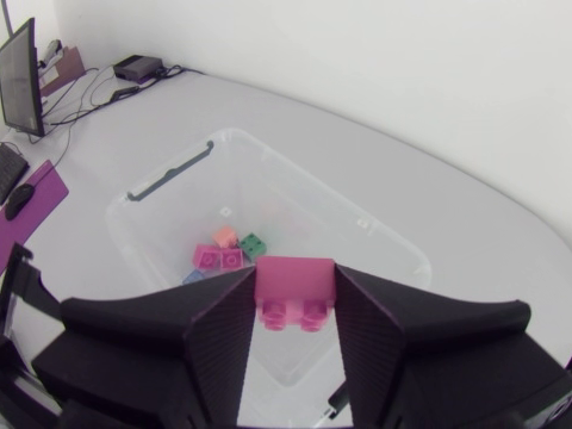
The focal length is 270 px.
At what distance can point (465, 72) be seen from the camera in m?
0.378

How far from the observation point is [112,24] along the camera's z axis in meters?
0.856

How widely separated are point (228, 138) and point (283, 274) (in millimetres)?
244

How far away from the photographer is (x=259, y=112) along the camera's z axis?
2.088ft

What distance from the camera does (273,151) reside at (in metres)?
0.284

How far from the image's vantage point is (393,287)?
71mm

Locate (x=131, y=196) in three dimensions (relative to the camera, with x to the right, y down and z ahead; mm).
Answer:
(-169, -18, 262)

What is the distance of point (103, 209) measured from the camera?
0.463 metres

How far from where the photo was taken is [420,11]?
1.133 feet

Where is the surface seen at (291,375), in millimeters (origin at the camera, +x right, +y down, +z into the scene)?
(5, 208, 305)

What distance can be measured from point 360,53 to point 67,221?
0.725 meters

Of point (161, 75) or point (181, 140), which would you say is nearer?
point (181, 140)

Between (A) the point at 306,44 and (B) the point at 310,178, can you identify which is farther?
(A) the point at 306,44

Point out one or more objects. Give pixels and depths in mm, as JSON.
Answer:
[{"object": "container", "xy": [155, 209], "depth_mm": 295}]

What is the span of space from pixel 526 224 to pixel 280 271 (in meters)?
0.626

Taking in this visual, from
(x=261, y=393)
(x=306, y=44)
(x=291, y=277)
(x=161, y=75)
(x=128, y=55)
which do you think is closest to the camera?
(x=291, y=277)

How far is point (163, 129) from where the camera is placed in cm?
60.9

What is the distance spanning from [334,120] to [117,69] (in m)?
0.893
